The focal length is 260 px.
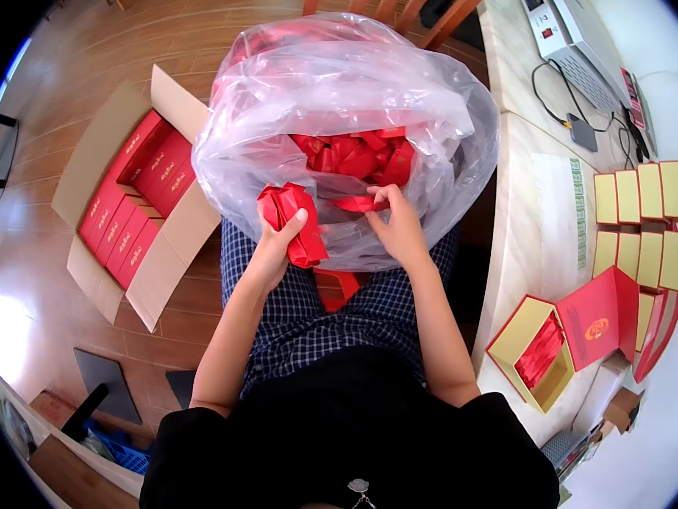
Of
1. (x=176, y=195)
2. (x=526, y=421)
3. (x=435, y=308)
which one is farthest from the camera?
(x=176, y=195)

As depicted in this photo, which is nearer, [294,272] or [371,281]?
[294,272]

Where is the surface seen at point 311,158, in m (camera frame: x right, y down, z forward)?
(-0.058, -0.194, 0.505)

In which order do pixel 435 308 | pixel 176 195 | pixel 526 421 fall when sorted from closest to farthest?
pixel 435 308 < pixel 526 421 < pixel 176 195

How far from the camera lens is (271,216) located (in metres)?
0.342

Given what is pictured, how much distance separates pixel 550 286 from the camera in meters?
0.364

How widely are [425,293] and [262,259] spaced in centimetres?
22.7

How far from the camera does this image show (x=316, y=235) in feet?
1.248

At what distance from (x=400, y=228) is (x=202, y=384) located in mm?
356

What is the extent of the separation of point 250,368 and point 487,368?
0.401 meters

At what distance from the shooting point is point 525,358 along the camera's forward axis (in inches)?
11.52

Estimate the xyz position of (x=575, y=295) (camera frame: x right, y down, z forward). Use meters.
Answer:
(0.363, 0.064, 0.275)

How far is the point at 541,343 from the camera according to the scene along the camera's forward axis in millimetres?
302

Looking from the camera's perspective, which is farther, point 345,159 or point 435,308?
point 345,159

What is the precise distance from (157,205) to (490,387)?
3.511ft

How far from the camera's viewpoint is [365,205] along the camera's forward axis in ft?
1.279

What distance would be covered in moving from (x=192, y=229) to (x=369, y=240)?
1.632ft

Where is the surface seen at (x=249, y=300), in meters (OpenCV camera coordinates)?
(-0.119, 0.060, 0.329)

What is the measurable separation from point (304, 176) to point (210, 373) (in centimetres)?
34.0

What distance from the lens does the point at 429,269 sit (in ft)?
1.165

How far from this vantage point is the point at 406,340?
17.48 inches

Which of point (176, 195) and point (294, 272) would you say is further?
point (176, 195)

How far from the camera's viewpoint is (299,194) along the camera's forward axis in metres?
0.352
